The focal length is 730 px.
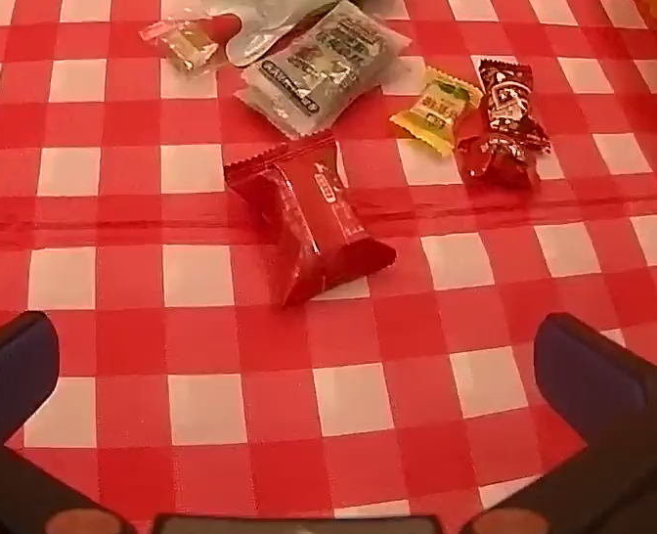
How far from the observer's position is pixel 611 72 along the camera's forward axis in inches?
15.40

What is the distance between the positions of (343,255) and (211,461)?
0.093m

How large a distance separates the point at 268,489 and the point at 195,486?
2.6cm

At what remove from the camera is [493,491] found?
265 millimetres

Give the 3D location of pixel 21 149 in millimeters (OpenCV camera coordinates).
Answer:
(-140, -50, 309)

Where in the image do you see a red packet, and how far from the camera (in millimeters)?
(313, 220), 283 millimeters

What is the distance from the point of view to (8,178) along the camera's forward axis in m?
0.300

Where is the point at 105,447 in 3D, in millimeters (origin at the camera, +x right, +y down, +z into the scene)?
(-80, 68, 252)

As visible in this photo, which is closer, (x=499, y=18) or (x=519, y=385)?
(x=519, y=385)

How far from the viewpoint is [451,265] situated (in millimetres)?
311

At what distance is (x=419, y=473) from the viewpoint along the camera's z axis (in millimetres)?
266

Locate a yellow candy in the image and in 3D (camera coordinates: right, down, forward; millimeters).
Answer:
(430, 111), at (49, -73, 339)

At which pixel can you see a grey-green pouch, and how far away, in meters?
(323, 66), 0.330 meters

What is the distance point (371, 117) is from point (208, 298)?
124 mm

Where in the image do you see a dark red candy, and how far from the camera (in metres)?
(505, 122), 0.340 metres

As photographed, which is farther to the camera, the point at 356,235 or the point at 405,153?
the point at 405,153

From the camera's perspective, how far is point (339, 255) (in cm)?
28.3

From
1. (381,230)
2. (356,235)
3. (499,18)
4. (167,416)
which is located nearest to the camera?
(167,416)

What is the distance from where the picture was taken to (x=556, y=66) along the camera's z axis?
38.5 centimetres

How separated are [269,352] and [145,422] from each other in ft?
0.179

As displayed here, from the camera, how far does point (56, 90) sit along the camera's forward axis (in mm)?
327
